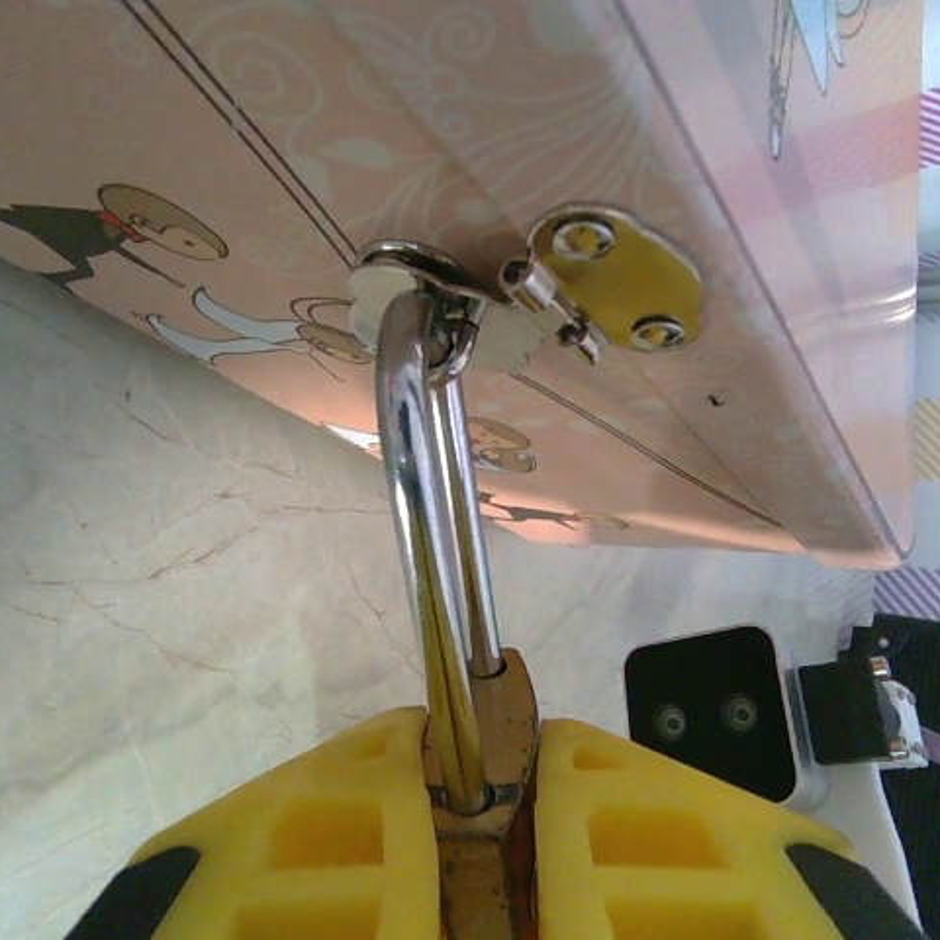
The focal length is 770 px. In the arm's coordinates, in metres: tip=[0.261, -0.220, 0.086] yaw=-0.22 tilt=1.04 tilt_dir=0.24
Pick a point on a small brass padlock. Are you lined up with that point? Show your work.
Small brass padlock: at (498, 729)
Going straight down, the gripper lands at: (159, 670)
Gap right in the image ≈ -0.011 m (measured parallel to the ground, though from here the point appears right of the landing spot)
Gap up in the image ≈ 0.010 m (measured parallel to the ground, though from here the point appears below the landing spot)
Image right, in the arm's axes = (cos(yaw), sin(yaw)) = (cos(-0.22), sin(-0.22)) = (0.976, -0.218)
Image up, in the arm's axes = (-sin(yaw), cos(yaw)) = (0.218, 0.976)
Move = gap right * image right + gap up * image up = -0.011 * (0.976, -0.218) + 0.010 * (0.218, 0.976) = (-0.009, 0.012) m
Goal = tip + move = (0.261, -0.220) + (-0.009, 0.012) = (0.252, -0.208) m
Length of the move = sqrt((-0.009)^2 + 0.012^2) = 0.015 m
Lined up (within 0.02 m)? 0.015 < 0.02, so yes
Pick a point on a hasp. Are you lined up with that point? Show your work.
Hasp: at (402, 279)
Going straight down, the gripper lands at: (159, 670)
Gap right in the image ≈ -0.021 m (measured parallel to the ground, though from here the point appears right of the landing spot)
Gap up in the image ≈ 0.054 m
Image right, in the arm's axes = (cos(yaw), sin(yaw)) = (cos(-0.22), sin(-0.22)) = (0.976, -0.218)
Image up, in the arm's axes = (-sin(yaw), cos(yaw)) = (0.218, 0.976)
Move = gap right * image right + gap up * image up = -0.021 * (0.976, -0.218) + 0.054 * (0.218, 0.976) = (-0.009, 0.057) m
Goal = tip + move = (0.261, -0.220) + (-0.009, 0.057) = (0.252, -0.163) m
Length of the move = sqrt((-0.009)^2 + 0.057^2) = 0.058 m
Lined up (within 0.02 m)? 0.058 >= 0.02, so no
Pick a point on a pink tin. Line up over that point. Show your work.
Pink tin: at (457, 136)
Going straight down, the gripper lands at: (159, 670)
Gap right in the image ≈ -0.031 m (measured parallel to the ground, though from here the point appears right of the landing spot)
Gap up in the image ≈ 0.061 m
Image right, in the arm's axes = (cos(yaw), sin(yaw)) = (cos(-0.22), sin(-0.22)) = (0.976, -0.218)
Image up, in the arm's axes = (-sin(yaw), cos(yaw)) = (0.218, 0.976)
Move = gap right * image right + gap up * image up = -0.031 * (0.976, -0.218) + 0.061 * (0.218, 0.976) = (-0.017, 0.066) m
Goal = tip + move = (0.261, -0.220) + (-0.017, 0.066) = (0.244, -0.154) m
Length of the move = sqrt((-0.017)^2 + 0.066^2) = 0.068 m
Lined up before moving (within 0.02 m)? 0.068 >= 0.02, so no
